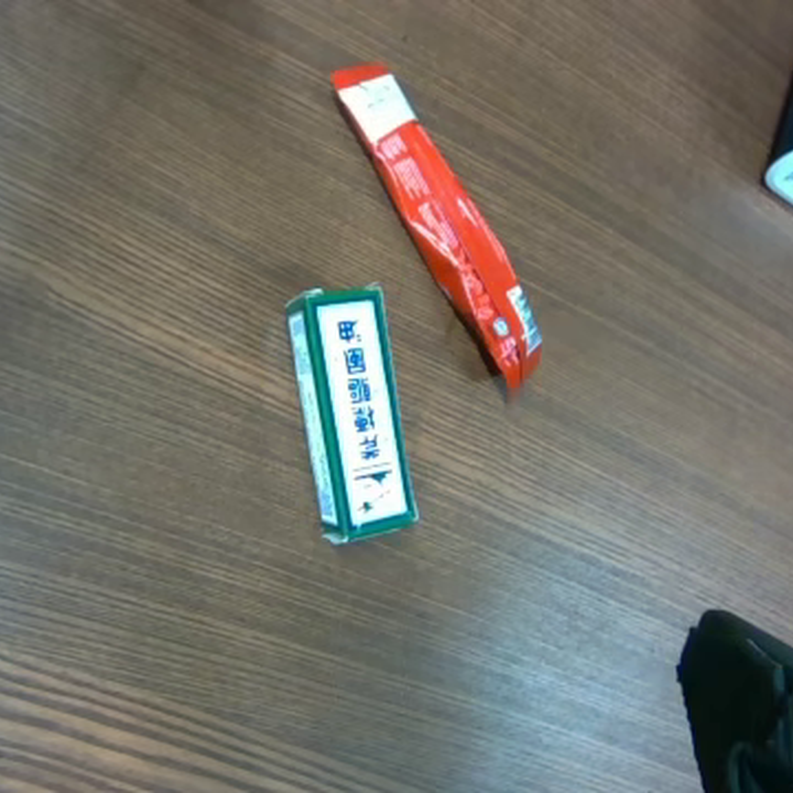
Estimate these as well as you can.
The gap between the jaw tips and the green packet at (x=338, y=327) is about 0.186m.
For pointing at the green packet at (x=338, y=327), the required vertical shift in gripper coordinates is down.
